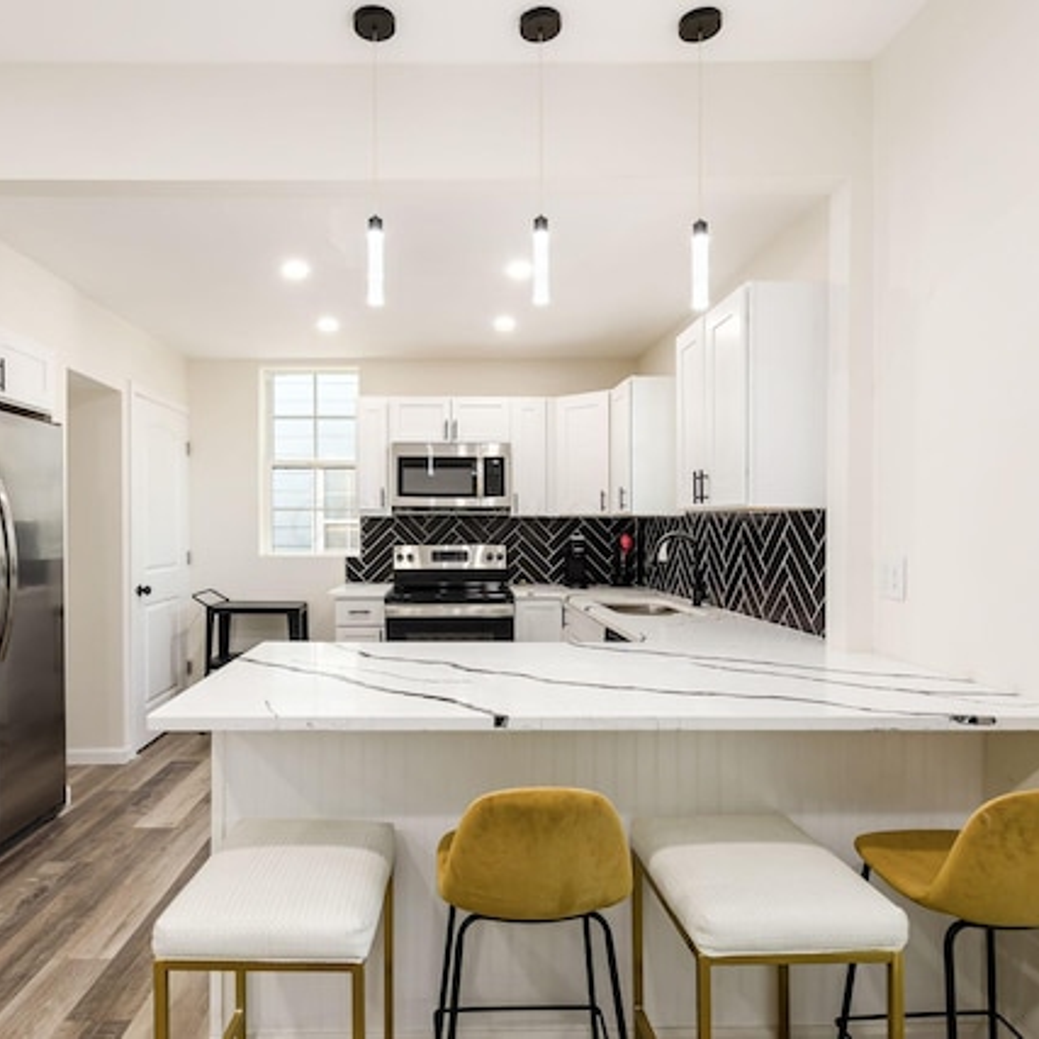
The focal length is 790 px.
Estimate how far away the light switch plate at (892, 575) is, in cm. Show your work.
Endpoints: (896, 554), (896, 602)
True size ≈ 14.1 cm
Apparent size = 602 − 554 = 48 px
Distance = focal length × true size / apparent size = 790 × 14.1 / 48 = 232.1 cm
